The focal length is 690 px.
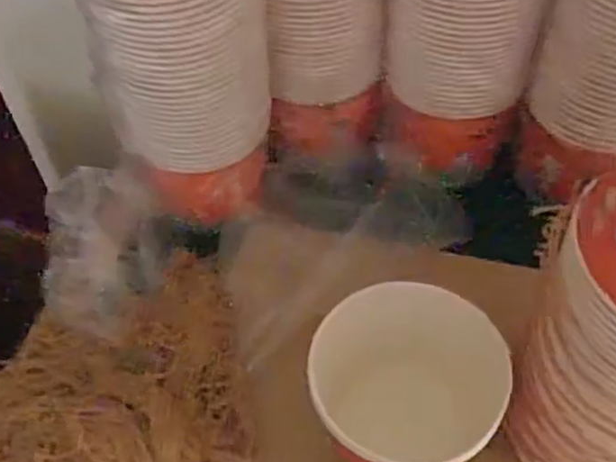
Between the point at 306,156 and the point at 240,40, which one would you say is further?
the point at 306,156

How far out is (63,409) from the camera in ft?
2.173

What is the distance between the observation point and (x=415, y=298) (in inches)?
24.79

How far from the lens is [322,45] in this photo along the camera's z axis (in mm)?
761

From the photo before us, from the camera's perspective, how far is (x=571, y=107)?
721 millimetres

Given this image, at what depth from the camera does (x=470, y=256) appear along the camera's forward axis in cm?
75.8

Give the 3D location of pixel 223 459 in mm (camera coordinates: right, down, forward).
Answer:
(-79, 214, 646)

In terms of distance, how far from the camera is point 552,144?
741mm

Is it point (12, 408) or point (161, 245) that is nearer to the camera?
point (12, 408)

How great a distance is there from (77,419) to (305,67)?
1.450 feet

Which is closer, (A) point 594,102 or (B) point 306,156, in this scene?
(A) point 594,102

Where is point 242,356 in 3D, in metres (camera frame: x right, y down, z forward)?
(-0.068, 0.130, 0.716)

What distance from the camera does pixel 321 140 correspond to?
0.794m

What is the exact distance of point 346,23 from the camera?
745 millimetres

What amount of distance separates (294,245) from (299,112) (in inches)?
6.11

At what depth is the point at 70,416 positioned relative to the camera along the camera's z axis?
2.159ft

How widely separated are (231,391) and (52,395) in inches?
6.96

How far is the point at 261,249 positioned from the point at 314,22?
10.13 inches

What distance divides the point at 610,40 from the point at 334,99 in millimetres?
287

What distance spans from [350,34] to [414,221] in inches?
8.46

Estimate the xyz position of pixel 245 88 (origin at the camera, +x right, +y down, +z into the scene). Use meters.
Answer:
(-0.067, -0.151, 0.733)
